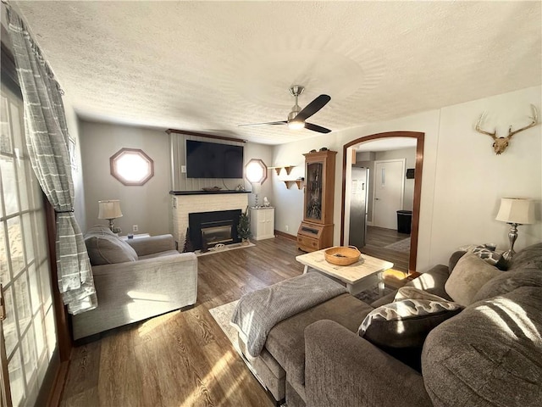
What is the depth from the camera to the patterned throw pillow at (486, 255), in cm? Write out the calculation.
Edge pixels: (474, 247), (499, 262)
True size parallel to the image plane ≈ 25.7 cm
Size in the image = √((499 - 474)² + (262 - 247)²) = 29 px
Focal length ≈ 220 px
Distance from the camera = focal length × true size / size in the image = 220 × 25.7 / 29 = 195.0 cm
